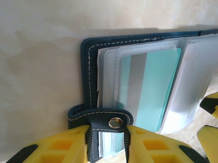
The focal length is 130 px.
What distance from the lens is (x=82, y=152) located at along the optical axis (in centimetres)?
7.1

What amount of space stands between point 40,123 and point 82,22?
2.41 inches

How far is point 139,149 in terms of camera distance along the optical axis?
0.061 metres

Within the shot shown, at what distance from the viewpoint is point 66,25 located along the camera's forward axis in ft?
0.208

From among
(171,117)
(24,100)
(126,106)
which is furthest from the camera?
(171,117)

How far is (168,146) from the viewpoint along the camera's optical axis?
6.3cm

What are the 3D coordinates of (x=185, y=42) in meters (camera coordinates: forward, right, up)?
(0.100, 0.059, 0.031)

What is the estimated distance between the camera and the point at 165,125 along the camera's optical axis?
0.135 metres

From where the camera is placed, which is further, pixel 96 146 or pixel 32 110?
pixel 96 146

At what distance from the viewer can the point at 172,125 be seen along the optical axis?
141 mm

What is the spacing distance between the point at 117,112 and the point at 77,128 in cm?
2.7

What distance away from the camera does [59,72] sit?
71 millimetres

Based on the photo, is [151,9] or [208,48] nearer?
[151,9]

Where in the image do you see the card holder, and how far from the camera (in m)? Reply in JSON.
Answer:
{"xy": [85, 68], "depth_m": 0.073}

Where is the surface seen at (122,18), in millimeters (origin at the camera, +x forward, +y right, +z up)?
(76, 9, 37)

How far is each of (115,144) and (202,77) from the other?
0.346 ft

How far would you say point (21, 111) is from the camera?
0.070 meters

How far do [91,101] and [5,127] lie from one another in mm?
47
